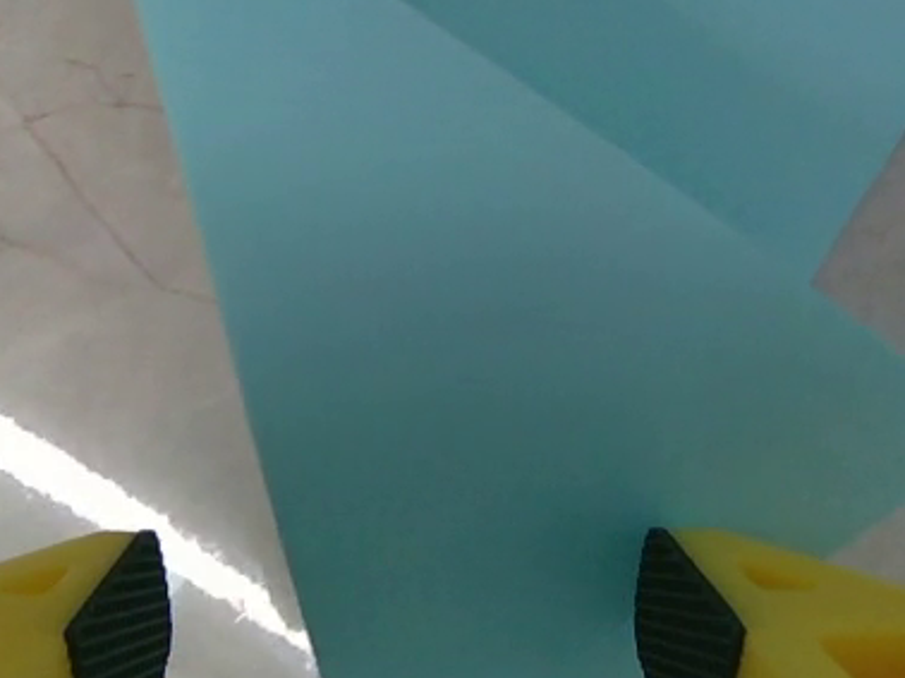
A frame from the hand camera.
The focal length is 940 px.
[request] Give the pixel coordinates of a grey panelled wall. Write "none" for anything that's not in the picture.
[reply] none
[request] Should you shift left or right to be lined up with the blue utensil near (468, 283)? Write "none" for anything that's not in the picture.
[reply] none
[request] Which direction, left or right, aligns the end effector with the sheet near (590, 125)? Write "none" for anything that's not in the picture.
[reply] right
